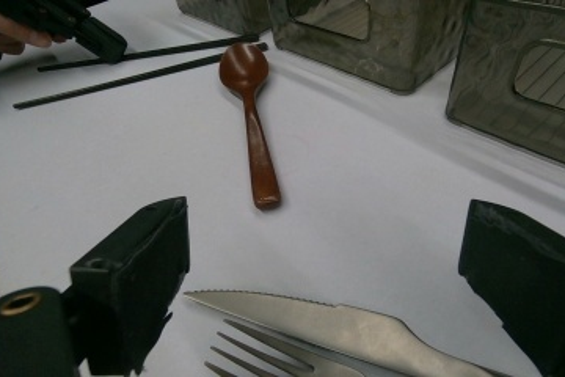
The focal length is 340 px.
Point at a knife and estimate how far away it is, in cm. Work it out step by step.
Position in the image: (364, 333)
Edges: (338, 350), (352, 307)
Apparent size = sqrt((352 - 338)**2 + (350 - 307)**2) = 45 px
True size ~ 1.8 cm
Distance = focal length * true size / apparent size = 340 * 1.8 / 45 = 13.6 cm
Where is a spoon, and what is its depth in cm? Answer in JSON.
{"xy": [242, 68], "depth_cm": 26.6}
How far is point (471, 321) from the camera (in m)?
0.134
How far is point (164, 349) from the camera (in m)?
0.148
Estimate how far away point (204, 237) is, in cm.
18.5
